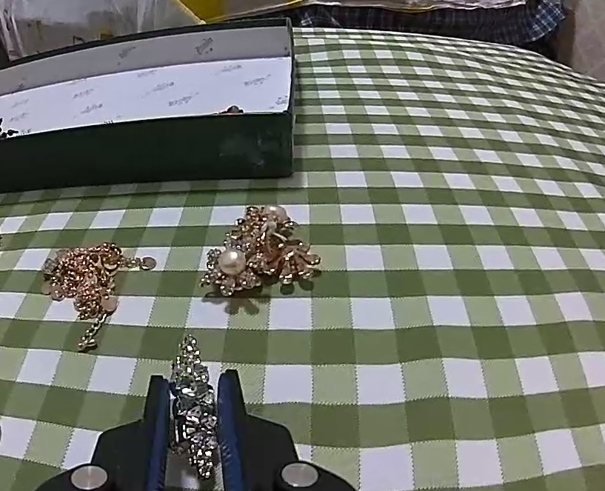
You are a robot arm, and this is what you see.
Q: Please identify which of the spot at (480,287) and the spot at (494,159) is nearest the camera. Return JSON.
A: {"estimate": "spot at (480,287)"}
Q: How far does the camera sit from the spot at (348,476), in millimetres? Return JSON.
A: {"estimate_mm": 111}
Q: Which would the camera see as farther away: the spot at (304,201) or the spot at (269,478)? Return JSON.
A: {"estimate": "spot at (304,201)"}
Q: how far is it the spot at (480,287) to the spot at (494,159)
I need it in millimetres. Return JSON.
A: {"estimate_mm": 109}
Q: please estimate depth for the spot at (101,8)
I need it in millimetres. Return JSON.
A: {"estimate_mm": 655}
